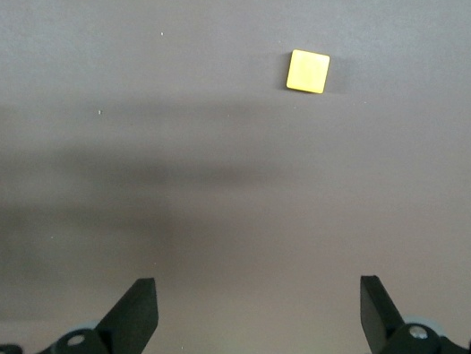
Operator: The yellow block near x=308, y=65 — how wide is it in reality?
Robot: That'd be about 5.0 cm.
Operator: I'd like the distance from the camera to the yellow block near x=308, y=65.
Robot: I'd say 46.0 cm.
